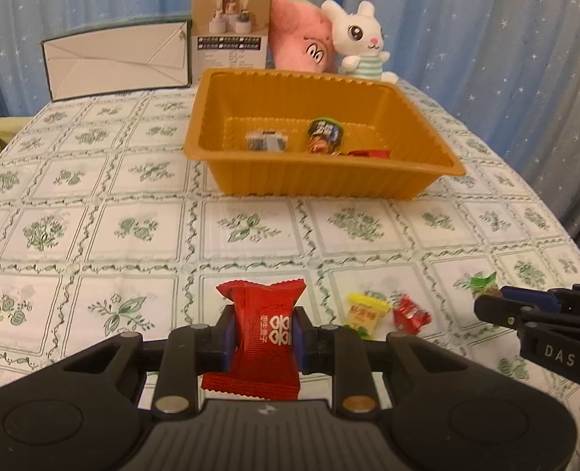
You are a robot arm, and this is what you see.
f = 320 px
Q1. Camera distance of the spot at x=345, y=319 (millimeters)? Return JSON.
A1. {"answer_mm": 222}

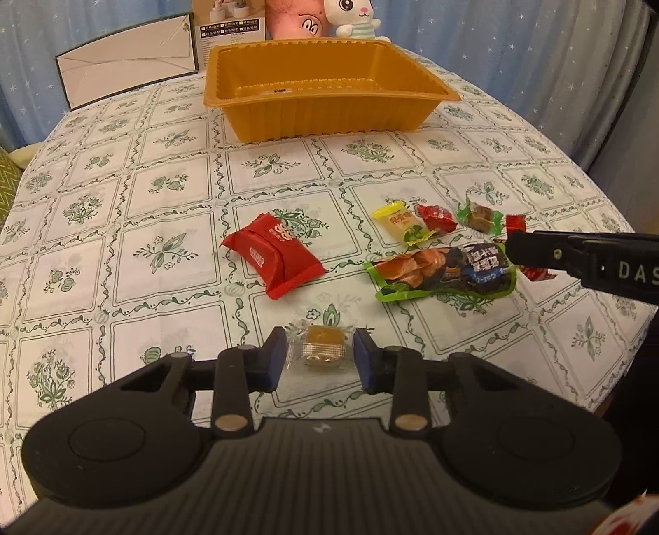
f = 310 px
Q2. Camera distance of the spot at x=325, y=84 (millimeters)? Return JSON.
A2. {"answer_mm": 395}

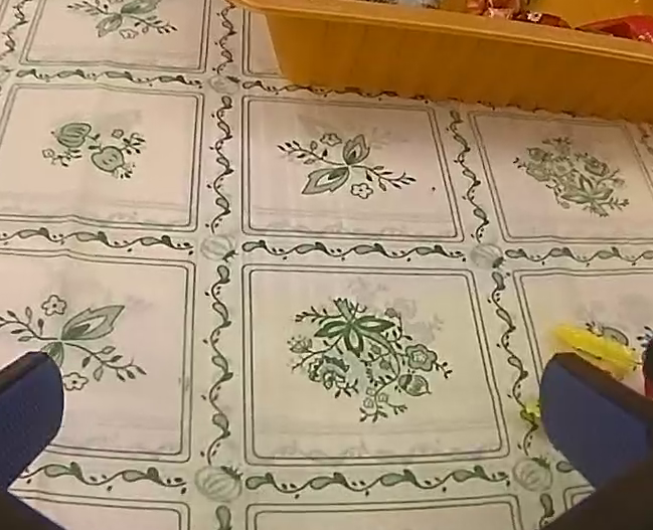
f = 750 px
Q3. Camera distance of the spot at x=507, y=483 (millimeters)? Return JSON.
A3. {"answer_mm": 225}

